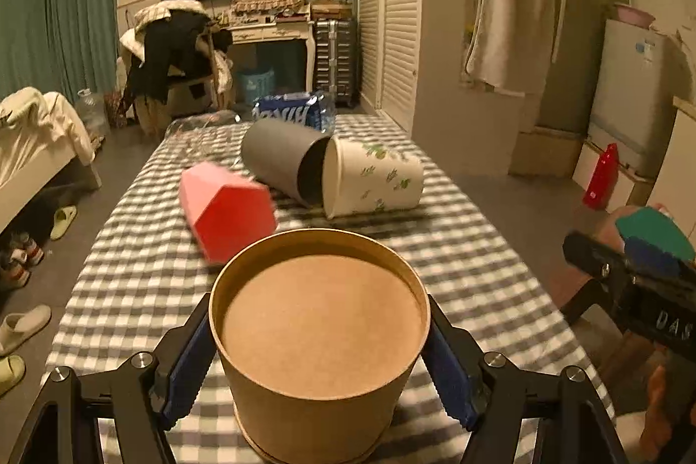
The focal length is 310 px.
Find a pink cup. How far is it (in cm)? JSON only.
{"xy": [229, 213], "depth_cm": 21.3}
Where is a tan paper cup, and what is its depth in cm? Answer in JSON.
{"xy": [366, 177], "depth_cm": 24.8}
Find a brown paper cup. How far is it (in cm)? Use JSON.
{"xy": [282, 152], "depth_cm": 27.4}
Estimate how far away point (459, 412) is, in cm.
6.3
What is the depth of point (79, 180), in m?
1.340
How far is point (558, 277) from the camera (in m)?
0.860
